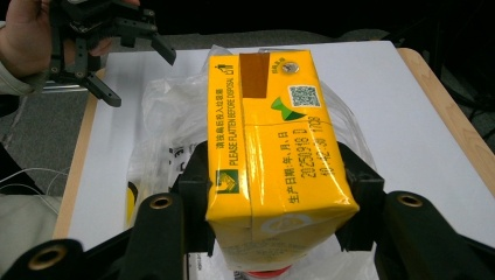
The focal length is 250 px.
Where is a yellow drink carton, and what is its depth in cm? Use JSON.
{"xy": [283, 203], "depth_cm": 6.7}
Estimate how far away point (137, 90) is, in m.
0.383
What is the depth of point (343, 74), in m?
0.417
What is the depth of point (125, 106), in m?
0.366
